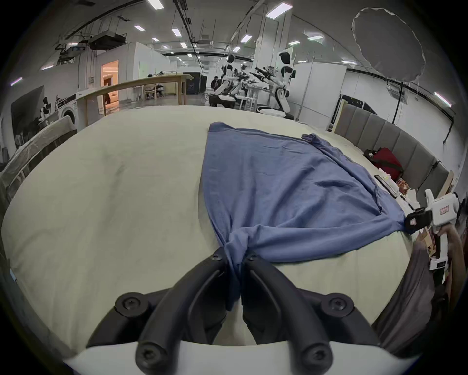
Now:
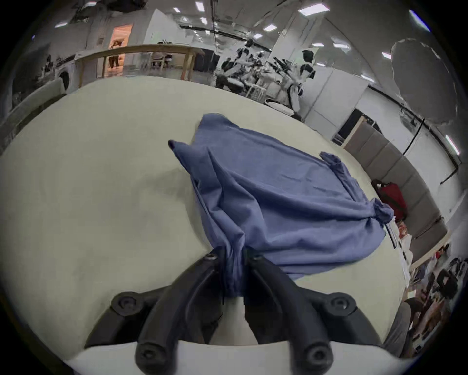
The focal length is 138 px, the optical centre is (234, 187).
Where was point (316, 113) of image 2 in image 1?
[307, 109]
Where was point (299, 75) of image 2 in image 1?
[281, 78]
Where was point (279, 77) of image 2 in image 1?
[265, 84]
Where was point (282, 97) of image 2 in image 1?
[273, 102]
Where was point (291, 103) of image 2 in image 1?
[281, 106]
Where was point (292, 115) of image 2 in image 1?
[284, 116]
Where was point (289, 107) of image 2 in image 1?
[280, 110]
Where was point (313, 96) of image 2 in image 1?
[300, 94]
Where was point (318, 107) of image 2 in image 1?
[307, 103]
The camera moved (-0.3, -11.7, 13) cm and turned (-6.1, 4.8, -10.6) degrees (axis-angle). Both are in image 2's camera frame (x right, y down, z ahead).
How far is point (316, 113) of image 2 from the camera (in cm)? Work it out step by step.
Same point in image 1: (307, 109)
Lens distortion: too large to triangulate
Depth: about 248.8 cm
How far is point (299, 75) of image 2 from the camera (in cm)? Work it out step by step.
Same point in image 1: (281, 78)
Lens distortion: too large to triangulate
Depth: about 156.7 cm
